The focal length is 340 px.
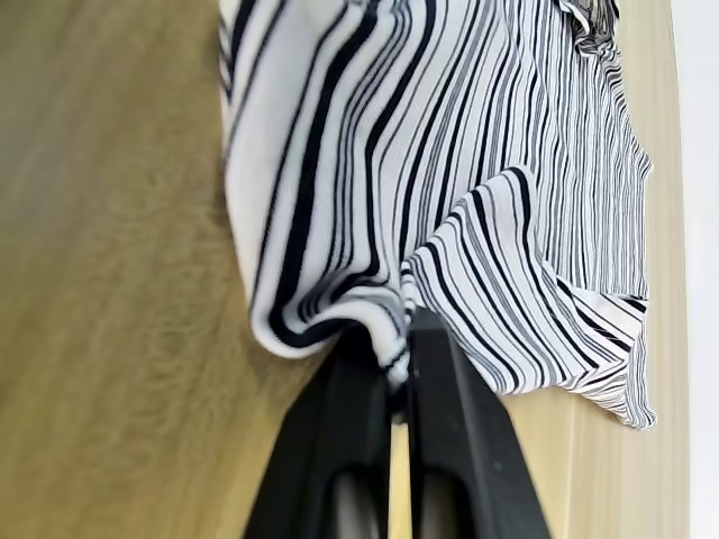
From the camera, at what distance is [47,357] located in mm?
71

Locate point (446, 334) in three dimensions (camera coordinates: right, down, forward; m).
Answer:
(0.017, 0.010, 0.072)

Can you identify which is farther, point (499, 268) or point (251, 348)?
point (499, 268)

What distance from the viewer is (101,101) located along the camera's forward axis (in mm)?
75

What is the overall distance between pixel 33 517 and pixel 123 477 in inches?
0.66

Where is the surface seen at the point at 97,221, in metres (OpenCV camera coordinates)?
(-0.058, -0.014, 0.074)

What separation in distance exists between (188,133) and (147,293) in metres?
0.04

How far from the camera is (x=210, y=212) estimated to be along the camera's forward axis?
82mm

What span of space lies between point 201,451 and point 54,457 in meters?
0.03

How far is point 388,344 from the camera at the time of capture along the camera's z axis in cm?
7.1

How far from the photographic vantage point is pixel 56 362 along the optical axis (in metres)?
0.07

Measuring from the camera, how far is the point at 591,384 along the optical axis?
0.21 m

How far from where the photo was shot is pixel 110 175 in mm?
75

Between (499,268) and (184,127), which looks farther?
(499,268)

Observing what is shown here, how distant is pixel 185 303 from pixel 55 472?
43mm

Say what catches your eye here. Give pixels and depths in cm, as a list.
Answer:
- fabric (389, 337): 7.1 cm

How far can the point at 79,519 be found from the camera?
7.3 cm
